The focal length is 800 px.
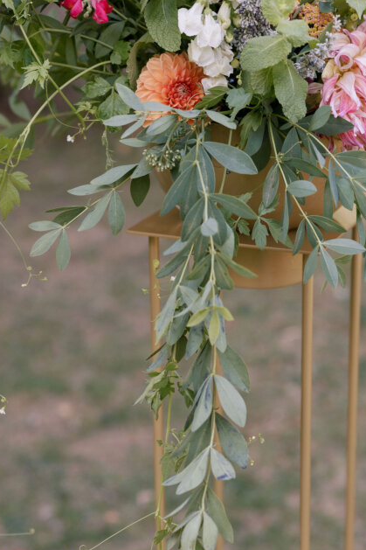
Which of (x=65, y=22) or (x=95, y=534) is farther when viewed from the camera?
(x=95, y=534)

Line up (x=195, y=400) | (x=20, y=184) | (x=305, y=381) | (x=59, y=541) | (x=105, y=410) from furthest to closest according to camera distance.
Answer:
(x=105, y=410)
(x=59, y=541)
(x=305, y=381)
(x=20, y=184)
(x=195, y=400)

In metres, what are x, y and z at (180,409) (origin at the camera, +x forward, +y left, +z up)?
(2.73, 0.01, -0.45)

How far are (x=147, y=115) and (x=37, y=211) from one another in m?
3.73

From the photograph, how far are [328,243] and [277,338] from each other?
8.00 feet

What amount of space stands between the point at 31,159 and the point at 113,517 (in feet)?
11.2

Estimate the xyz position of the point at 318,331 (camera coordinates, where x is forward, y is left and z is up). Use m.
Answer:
(3.22, -0.54, -0.22)

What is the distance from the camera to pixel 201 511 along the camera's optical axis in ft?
2.17

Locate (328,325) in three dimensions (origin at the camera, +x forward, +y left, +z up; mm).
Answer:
(3271, -591, -204)

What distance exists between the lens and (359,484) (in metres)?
2.45

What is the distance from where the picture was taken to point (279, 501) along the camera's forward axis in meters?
2.40

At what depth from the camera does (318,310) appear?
134 inches

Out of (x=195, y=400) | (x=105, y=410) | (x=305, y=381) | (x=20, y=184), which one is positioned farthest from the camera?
(x=105, y=410)

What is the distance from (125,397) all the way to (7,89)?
3429 mm

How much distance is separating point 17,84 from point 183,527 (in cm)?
85

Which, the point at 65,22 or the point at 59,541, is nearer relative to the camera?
the point at 65,22

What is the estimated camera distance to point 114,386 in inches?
115

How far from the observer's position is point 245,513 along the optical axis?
236 centimetres

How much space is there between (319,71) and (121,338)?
2454 millimetres

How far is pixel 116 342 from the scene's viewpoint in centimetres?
320

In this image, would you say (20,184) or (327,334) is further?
(327,334)

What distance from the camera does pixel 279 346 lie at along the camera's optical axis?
3.13 m

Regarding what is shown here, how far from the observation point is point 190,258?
80 centimetres
